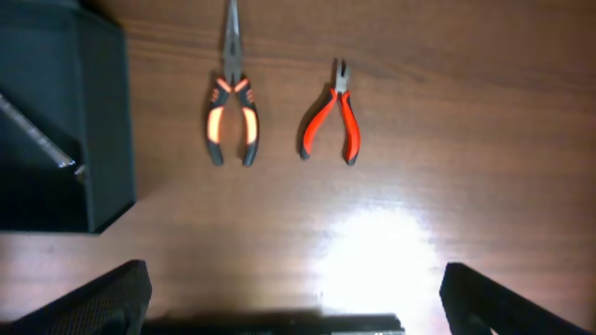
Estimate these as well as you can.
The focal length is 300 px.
Given the spot at pixel (501,123) and the spot at pixel (131,69), return the one farther from the camera. The spot at pixel (501,123).
the depth at the spot at pixel (274,227)? 0.365 m.
Of the spot at pixel (440,243) and the spot at pixel (216,30), which one is farther from the camera? The spot at pixel (440,243).
Less than 0.23 m from the camera: is that where the spot at pixel (369,280) is? True or false? False.
dist the spot at pixel (216,30) to the spot at pixel (440,243)? 0.373 m.
Please report the distance between the lens and the spot at pixel (234,288). 0.379 m.
